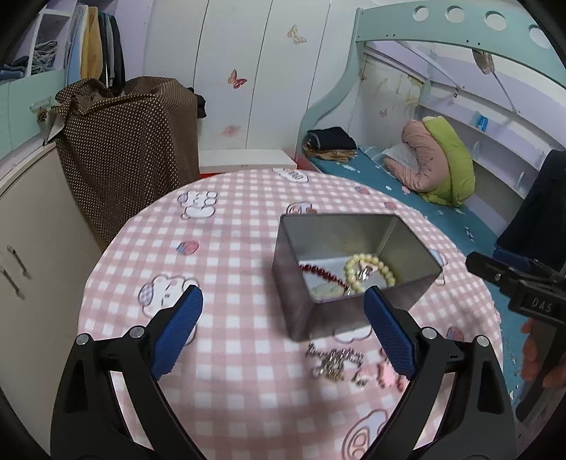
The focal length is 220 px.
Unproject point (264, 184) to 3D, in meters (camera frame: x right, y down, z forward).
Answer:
(-0.033, -0.076, 0.379)

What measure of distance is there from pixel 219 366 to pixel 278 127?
59.45 inches

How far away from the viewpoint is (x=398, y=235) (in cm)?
22.8

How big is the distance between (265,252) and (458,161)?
4.867 feet

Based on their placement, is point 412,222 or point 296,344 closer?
point 296,344

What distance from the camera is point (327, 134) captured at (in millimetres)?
1338

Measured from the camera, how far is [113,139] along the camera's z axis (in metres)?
0.504

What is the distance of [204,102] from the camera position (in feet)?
3.492

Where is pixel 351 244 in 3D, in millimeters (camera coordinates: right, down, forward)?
(79, 20, 243)

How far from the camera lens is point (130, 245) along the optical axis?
0.717 feet

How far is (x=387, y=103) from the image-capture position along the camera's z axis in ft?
4.815

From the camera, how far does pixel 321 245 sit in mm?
232

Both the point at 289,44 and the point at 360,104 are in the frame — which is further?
the point at 360,104

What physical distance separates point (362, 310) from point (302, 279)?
0.060 meters

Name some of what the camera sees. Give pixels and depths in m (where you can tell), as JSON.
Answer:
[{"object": "round desk", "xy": [230, 248], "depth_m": 0.245}, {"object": "dark red bead bracelet", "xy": [318, 272]}, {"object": "open metal tin", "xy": [354, 269], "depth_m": 0.238}, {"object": "pale yellow bead bracelet", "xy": [371, 271]}]

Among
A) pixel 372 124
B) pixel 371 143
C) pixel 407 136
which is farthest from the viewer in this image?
pixel 371 143

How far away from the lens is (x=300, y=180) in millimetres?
413

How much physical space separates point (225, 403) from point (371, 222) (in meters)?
0.224
